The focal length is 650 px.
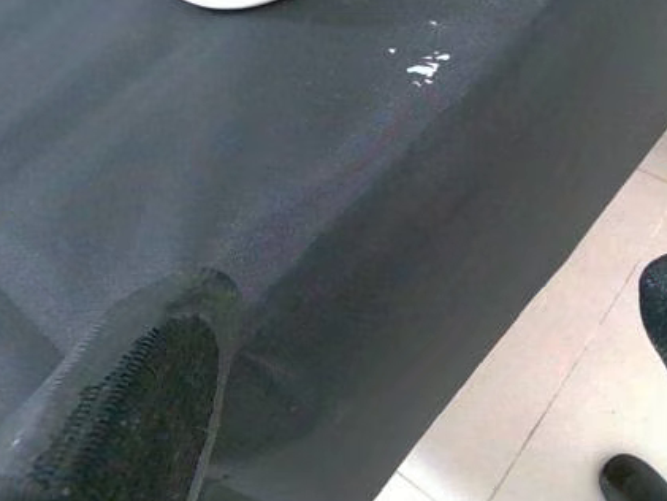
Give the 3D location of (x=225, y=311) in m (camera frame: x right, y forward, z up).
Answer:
(-0.015, 0.096, -0.009)

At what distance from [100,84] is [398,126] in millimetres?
89

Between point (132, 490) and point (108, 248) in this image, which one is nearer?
point (132, 490)

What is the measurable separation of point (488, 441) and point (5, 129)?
74.6 cm

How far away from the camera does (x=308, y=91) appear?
0.173 m

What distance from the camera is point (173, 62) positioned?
0.188m

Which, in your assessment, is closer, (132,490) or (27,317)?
(132,490)

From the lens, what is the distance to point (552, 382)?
840 millimetres

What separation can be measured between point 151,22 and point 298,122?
66 mm

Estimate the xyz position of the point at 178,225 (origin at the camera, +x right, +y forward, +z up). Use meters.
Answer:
(-0.037, 0.160, 0.006)

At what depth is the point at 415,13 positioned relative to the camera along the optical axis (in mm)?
178

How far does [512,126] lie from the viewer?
0.587 feet

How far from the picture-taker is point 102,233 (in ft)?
0.538

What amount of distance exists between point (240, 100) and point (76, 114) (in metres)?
0.046

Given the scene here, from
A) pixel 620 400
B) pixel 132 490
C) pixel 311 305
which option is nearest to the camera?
pixel 132 490

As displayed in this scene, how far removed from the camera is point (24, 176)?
0.584ft

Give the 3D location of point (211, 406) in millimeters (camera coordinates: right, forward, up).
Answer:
(-16, 92, -21)

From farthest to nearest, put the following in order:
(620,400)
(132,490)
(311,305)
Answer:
(620,400) → (311,305) → (132,490)

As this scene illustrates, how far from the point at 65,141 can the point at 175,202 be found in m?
0.041

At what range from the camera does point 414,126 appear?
15.9 centimetres

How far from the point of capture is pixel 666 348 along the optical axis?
8.9cm
